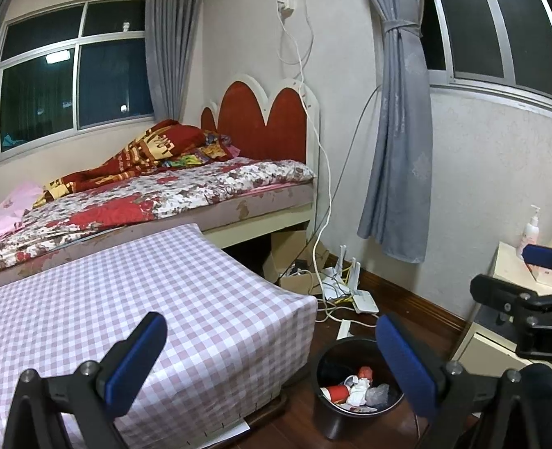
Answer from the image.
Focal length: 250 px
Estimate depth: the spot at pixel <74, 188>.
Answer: 114.4cm
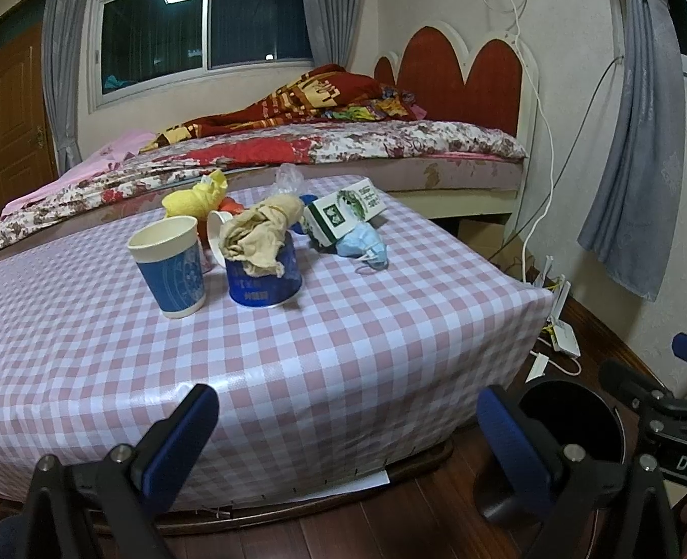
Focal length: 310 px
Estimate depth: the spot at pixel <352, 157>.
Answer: 75.0cm
